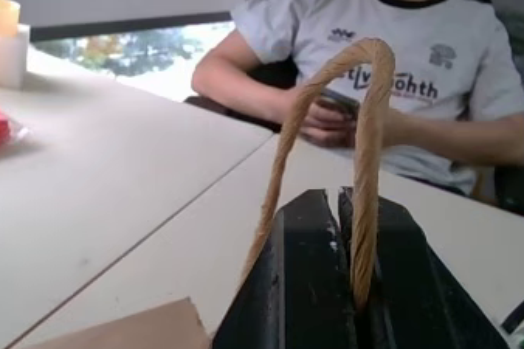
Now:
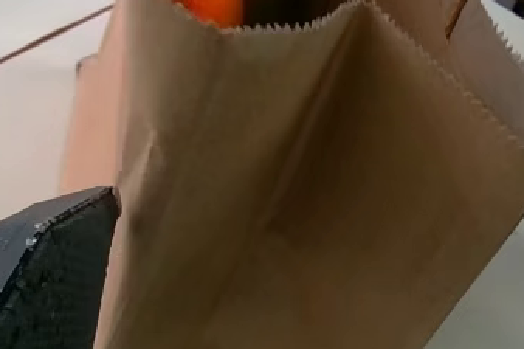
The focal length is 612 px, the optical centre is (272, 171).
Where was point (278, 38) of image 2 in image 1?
moved
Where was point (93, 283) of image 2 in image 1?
on the gripper
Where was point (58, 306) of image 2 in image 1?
on the gripper
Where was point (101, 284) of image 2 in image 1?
on the gripper
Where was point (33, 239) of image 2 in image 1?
on the gripper
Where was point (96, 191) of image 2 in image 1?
on the gripper
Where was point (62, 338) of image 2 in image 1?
on the gripper
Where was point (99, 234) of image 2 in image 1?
on the gripper
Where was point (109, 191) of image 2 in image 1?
on the gripper
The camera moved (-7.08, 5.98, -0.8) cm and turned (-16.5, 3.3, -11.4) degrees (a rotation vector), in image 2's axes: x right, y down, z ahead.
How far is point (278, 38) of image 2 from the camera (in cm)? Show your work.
Match in image 1: it moved, so can't triangulate
Estimated depth ≈ 8.0 cm
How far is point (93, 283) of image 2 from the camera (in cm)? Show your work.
Match in image 1: it moves with the camera, so can't triangulate
Estimated depth ≈ 8.6 cm
